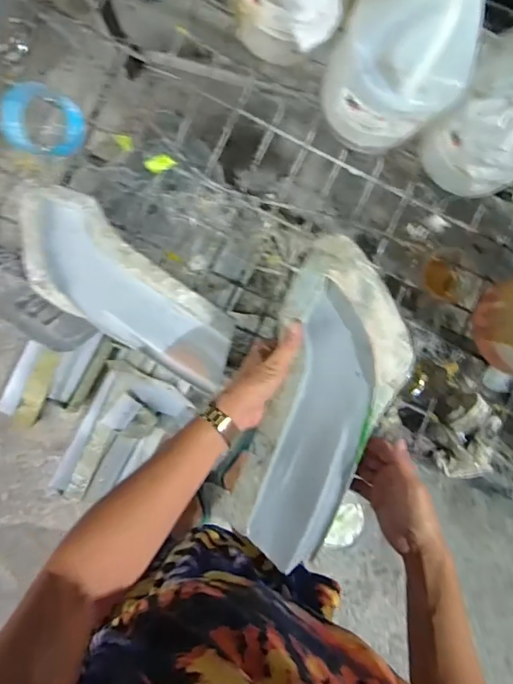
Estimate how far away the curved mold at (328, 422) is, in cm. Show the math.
Opposite edges: (378, 271), (246, 537)
True span: about 33.3 cm
Apparent span = sqrt((378 - 246)^2 + (537 - 271)^2) = 297 px
Focal length: about 470 px
Depth = focal length * true span / apparent span = 470 * 33.3 / 297 = 52.7 cm
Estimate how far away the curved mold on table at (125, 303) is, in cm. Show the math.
Opposite edges: (18, 218), (230, 346)
True span: about 34.2 cm
Apparent span = sqrt((230 - 18)^2 + (346 - 218)^2) = 248 px
Depth = focal length * true span / apparent span = 470 * 34.2 / 248 = 64.8 cm
